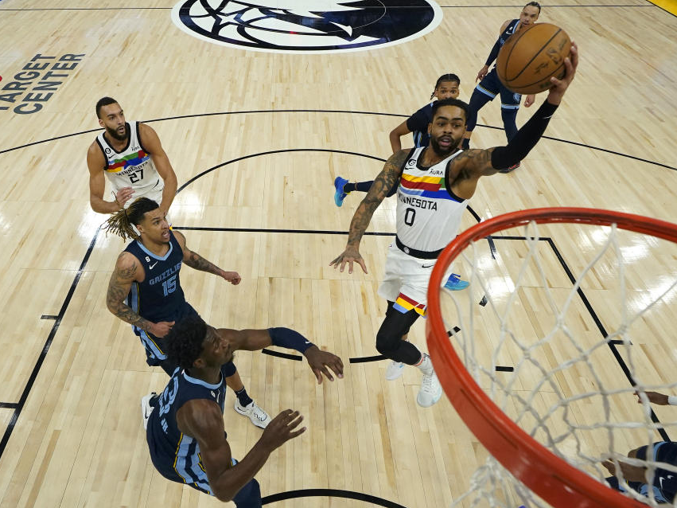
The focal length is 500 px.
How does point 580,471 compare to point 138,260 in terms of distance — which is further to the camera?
point 138,260

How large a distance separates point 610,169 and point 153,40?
788cm

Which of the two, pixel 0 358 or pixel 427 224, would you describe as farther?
pixel 0 358

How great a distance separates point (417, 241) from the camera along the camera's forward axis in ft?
10.6

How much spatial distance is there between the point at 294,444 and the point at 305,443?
0.22 feet

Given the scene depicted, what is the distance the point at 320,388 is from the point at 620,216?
88.8 inches

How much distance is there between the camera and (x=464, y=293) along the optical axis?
4.34 metres

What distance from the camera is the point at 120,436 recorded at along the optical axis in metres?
3.27

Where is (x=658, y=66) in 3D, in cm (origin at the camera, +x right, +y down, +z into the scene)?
(539, -316, 848)

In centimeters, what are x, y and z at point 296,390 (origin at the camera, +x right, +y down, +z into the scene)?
(-30, 98, 358)

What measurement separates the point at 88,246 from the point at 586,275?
4.65m

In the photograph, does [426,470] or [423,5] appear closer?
[426,470]

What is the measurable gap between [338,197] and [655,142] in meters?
4.51

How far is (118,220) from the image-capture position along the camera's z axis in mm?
3016

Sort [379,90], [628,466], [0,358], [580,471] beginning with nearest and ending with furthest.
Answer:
[580,471], [628,466], [0,358], [379,90]

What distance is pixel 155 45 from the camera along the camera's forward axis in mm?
8932

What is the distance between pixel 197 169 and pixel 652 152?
18.6ft

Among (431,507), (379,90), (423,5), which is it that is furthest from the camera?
(423,5)

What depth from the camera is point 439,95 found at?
159 inches

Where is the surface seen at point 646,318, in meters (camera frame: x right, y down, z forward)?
(2.57, 0.54, 4.20)

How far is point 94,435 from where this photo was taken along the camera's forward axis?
10.7 feet

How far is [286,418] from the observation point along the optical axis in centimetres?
202

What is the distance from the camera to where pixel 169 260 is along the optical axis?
3.04 meters
